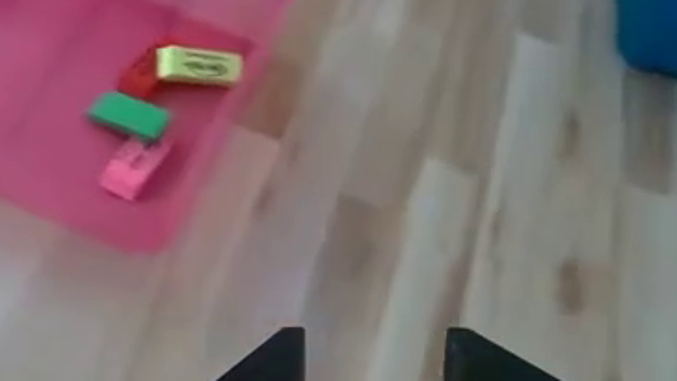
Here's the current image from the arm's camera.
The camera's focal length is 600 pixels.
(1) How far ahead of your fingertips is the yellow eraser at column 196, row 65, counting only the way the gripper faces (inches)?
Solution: 11.4 inches or so.
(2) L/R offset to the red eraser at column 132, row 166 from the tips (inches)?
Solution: Looks like 4.8 inches left.
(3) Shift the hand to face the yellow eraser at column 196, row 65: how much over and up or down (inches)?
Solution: Shift it 3.7 inches left and 1.5 inches up.
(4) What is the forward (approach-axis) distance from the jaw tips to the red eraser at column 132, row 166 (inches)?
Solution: Close to 9.4 inches.
